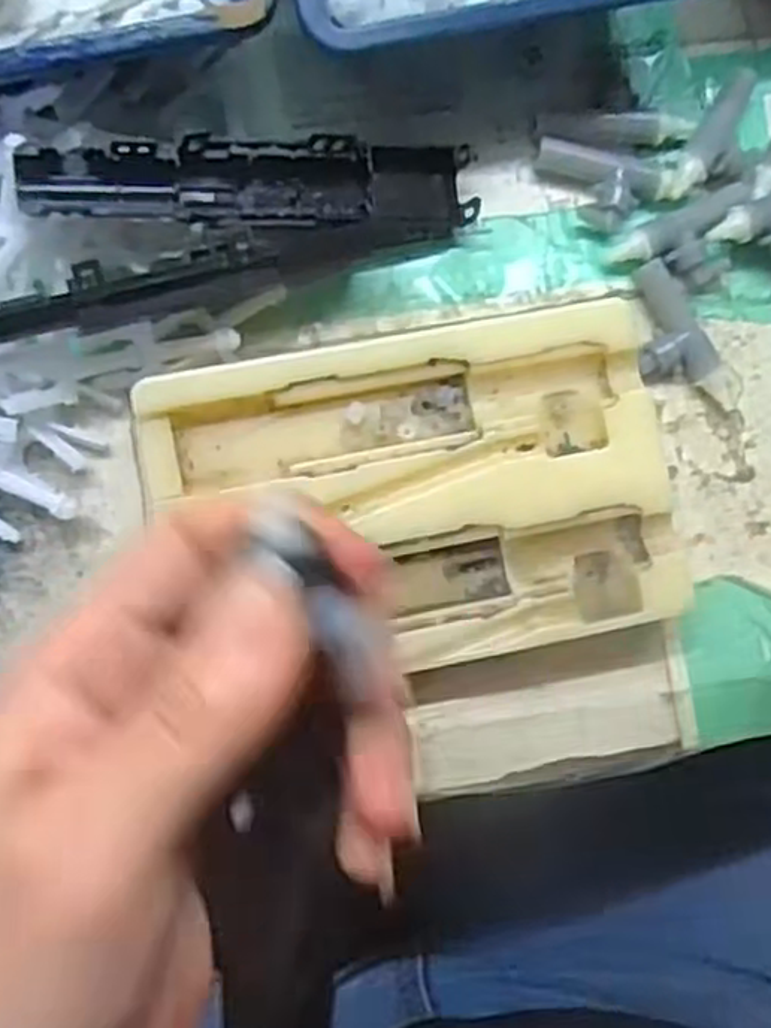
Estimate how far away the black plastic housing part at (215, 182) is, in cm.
26.7
